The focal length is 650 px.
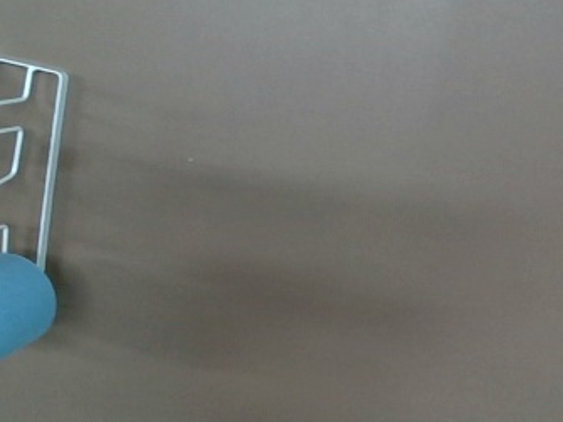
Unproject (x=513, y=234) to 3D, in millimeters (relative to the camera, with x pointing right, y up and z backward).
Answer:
(217, -22, -589)

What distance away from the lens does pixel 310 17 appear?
0.557 meters

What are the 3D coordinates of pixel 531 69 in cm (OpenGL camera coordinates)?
(22.2, 12.5, -55.3)

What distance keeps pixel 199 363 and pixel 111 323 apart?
0.091 m

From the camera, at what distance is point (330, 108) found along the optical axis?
0.574 meters

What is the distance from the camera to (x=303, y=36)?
0.561 meters

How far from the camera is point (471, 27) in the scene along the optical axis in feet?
1.798

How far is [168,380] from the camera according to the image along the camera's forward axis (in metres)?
0.648

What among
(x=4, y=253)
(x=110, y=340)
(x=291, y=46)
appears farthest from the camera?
(x=110, y=340)

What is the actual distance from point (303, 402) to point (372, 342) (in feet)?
0.301

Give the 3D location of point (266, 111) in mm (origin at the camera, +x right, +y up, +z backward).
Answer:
(-12, 88, -580)

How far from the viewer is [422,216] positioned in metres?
0.591

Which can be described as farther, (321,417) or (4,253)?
(321,417)

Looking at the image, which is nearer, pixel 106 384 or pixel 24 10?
pixel 24 10

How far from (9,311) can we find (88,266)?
0.105 meters

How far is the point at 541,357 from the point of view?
2.016 ft

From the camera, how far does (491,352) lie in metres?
0.617

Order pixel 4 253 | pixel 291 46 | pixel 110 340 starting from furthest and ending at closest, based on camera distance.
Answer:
pixel 110 340
pixel 4 253
pixel 291 46

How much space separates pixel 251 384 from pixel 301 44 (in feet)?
1.067

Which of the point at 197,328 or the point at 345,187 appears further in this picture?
the point at 197,328

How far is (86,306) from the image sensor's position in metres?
0.636

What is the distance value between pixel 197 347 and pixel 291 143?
0.709 feet

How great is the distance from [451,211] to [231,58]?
0.788 feet
